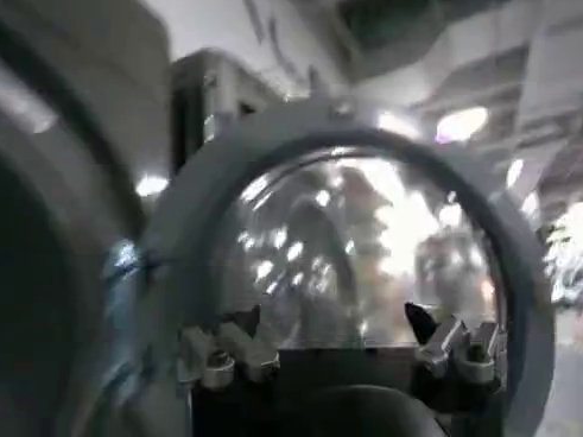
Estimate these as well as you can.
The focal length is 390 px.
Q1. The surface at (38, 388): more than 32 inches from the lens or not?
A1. no

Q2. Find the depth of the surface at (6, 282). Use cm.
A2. 39.0 centimetres

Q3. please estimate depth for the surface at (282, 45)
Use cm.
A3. 327.9 centimetres

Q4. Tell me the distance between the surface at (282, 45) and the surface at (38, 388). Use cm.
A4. 330.6 centimetres

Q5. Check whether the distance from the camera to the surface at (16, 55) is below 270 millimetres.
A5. no

